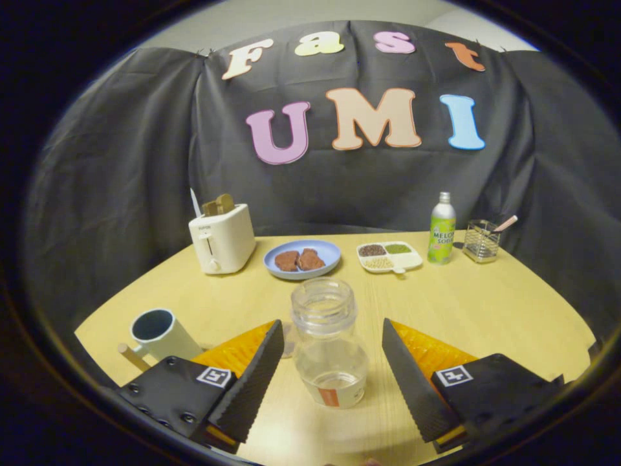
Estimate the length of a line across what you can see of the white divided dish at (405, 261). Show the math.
Physical size ≈ 16.2 cm
Edge pixels: (358, 257), (420, 257)
Apparent size = 420 − 358 = 62 px
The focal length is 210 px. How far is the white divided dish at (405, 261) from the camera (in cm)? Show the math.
Distance from the camera = focal length × physical size / apparent size = 210 × 16.2 / 62 = 54.9 cm
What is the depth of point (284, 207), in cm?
92.3
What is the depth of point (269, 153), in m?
0.833
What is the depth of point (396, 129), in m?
0.708
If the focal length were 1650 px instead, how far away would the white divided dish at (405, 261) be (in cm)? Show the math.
Distance from the camera = focal length × physical size / apparent size = 1650 × 16.2 / 62 = 431.1 cm
